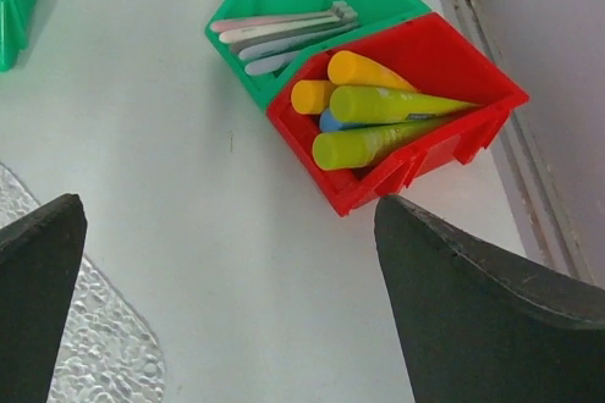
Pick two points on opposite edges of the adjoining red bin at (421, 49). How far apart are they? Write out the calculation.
Physical size ≈ 18.4 cm
Opposite edges: (293, 151), (493, 65)
Size in the image = √((493 - 293)² + (151 - 65)²) = 218 px
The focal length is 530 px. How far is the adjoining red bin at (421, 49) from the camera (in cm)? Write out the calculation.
Depth = focal length · physical size / size in the image = 530 · 18.4 / 218 = 44.7 cm
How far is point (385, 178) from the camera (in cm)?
41.8
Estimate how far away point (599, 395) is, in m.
0.06
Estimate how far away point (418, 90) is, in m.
0.46
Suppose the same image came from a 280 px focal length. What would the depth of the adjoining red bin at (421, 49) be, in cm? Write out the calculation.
Depth = focal length · physical size / size in the image = 280 · 18.4 / 218 = 23.6 cm
